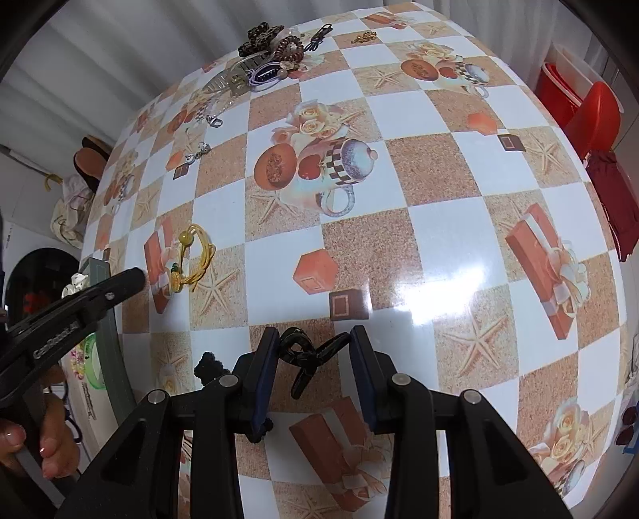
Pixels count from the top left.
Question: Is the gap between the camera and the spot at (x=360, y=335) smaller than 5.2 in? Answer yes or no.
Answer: yes

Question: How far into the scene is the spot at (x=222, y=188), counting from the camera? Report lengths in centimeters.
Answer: Depth: 21.9 cm.

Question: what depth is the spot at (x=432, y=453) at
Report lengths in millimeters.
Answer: Approximately 42 mm.

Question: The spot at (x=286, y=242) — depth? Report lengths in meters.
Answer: Around 0.184 m.

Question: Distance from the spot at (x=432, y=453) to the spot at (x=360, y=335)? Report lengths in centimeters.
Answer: It comes to 6.4 cm.

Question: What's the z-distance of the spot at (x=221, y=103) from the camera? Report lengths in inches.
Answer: That's 10.5 in.

